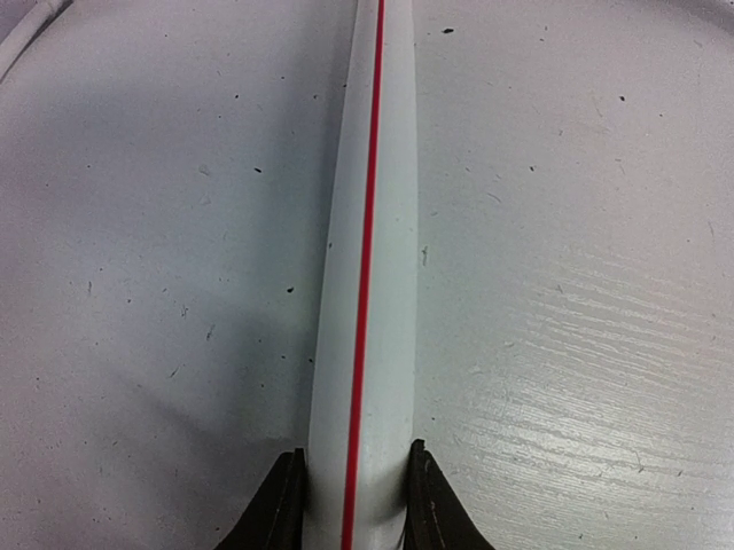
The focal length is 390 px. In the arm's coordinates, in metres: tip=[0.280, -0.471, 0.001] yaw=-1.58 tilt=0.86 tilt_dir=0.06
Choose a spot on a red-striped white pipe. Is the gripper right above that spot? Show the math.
Red-striped white pipe: at (360, 434)
Where the gripper would land: (358, 465)
Gap right in the picture ≈ 0.001 m
Gap up in the picture ≈ 0.008 m
Picture right, in the arm's axes = (cos(yaw), sin(yaw)) = (cos(-1.58), sin(-1.58)) = (-0.009, -1.000)
Picture up, in the arm's axes = (-sin(yaw), cos(yaw)) = (1.000, -0.009)
Move = gap right × picture right + gap up × picture up = 0.001 × (-0.009, -1.000) + 0.008 × (1.000, -0.009) = (0.008, -0.001) m
Goal = tip + move = (0.280, -0.471) + (0.008, -0.001) = (0.288, -0.472) m
Length of the move = √(0.008² + (-0.001)²) = 0.008 m
Lined up (within 0.02 m)? 0.008 < 0.02, so yes
